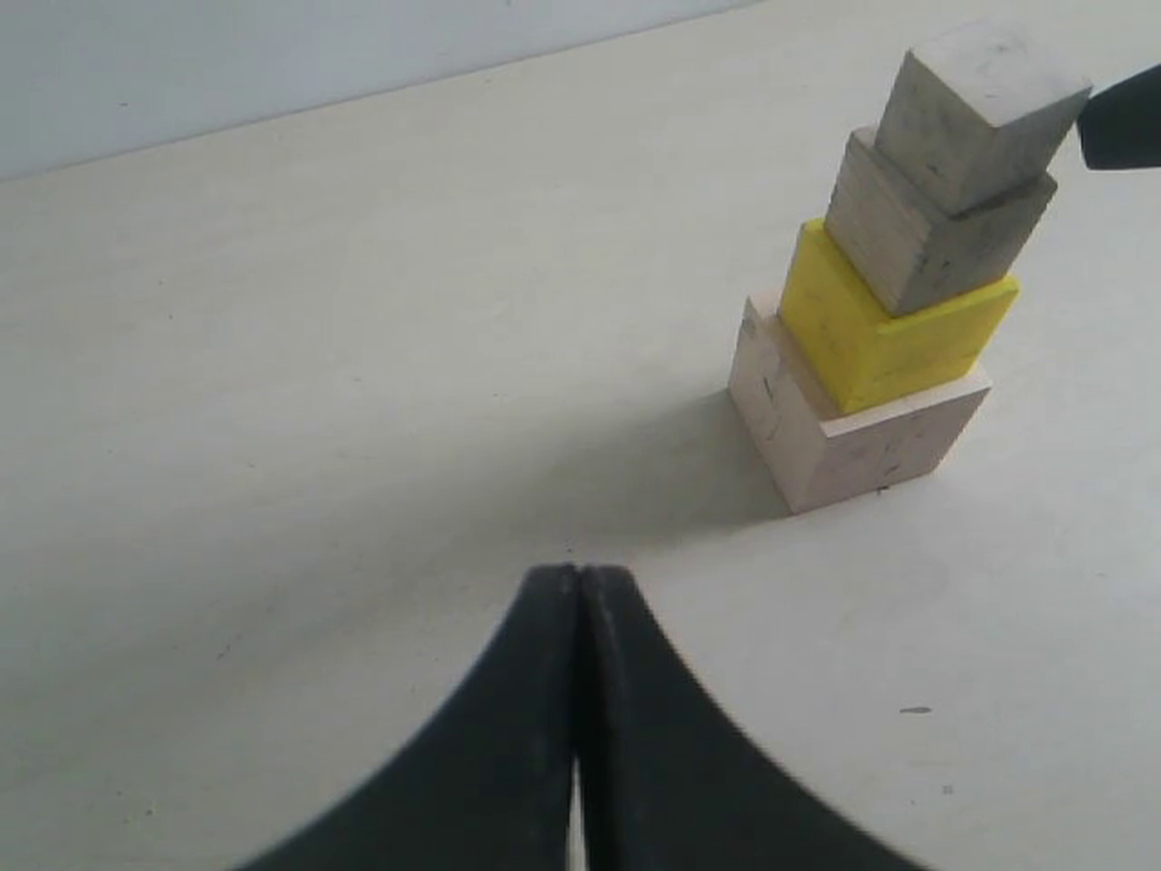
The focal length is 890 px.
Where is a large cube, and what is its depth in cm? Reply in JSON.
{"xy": [824, 454], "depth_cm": 38.4}
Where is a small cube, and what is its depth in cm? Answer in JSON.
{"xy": [982, 107], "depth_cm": 25.8}
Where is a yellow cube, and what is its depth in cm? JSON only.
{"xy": [873, 358], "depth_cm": 34.2}
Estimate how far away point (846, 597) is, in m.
0.41
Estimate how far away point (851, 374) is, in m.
0.36
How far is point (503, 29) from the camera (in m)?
0.61
